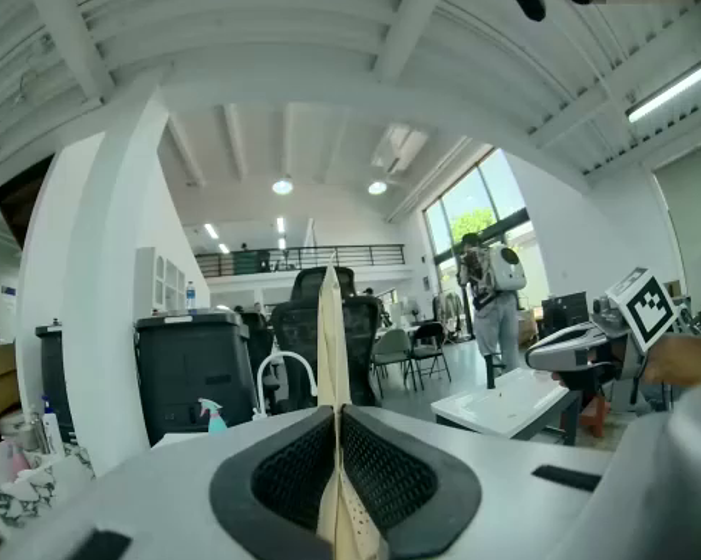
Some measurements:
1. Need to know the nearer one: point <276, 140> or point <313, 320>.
Point <313, 320>.
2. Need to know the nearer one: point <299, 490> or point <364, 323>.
Point <299, 490>.
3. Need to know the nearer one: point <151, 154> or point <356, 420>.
Point <356, 420>.
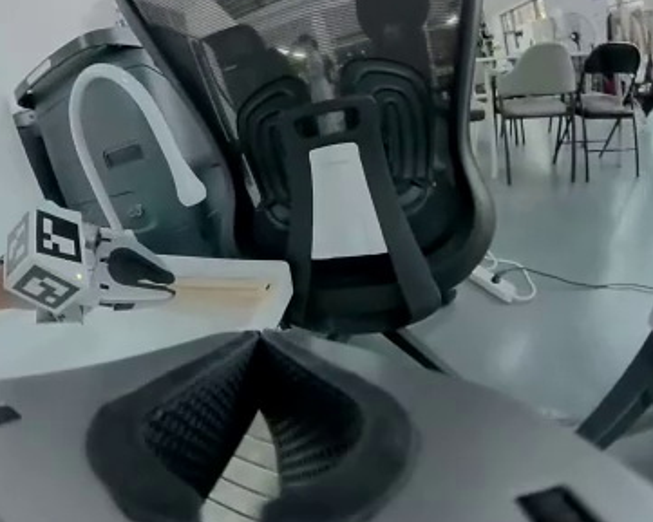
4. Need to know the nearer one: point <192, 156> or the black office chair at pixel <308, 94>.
The black office chair at pixel <308, 94>.
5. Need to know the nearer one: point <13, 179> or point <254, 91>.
Point <254, 91>.
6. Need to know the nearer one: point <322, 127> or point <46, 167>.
Point <322, 127>.
